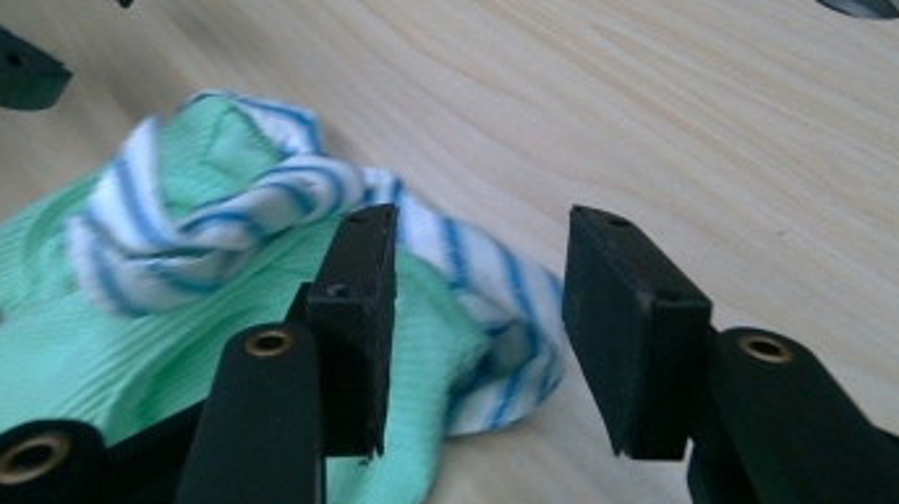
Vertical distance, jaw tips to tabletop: 61 millimeters
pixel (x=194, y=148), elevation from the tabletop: 23 millimeters
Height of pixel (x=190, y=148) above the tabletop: 22 millimeters
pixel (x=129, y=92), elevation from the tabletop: 0 millimeters
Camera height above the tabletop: 163 millimeters
